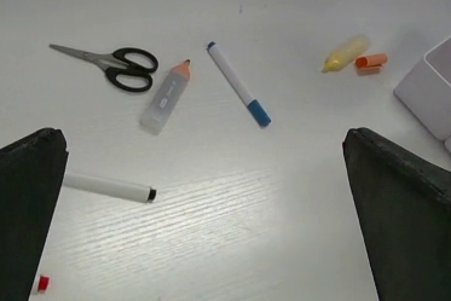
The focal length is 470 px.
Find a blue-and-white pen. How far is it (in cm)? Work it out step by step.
Position in the image: (247, 97)
Edges: (209, 43), (267, 125)
Size in the image = sqrt((267 - 209)**2 + (125 - 43)**2) = 100 px
Actual size ~ 12.2 cm
Distance = focal length * actual size / size in the image = 470 * 12.2 / 100 = 57.3 cm
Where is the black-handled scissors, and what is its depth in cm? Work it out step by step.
Position in the image: (115, 65)
Edges: (57, 45), (150, 76)
Size in the image = sqrt((150 - 57)**2 + (76 - 45)**2) = 98 px
Actual size ~ 10.4 cm
Distance = focal length * actual size / size in the image = 470 * 10.4 / 98 = 49.9 cm
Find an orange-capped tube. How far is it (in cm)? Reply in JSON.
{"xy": [373, 61], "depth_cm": 62.6}
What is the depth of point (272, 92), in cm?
56.1
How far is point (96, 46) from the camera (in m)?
0.520
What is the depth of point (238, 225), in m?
0.446
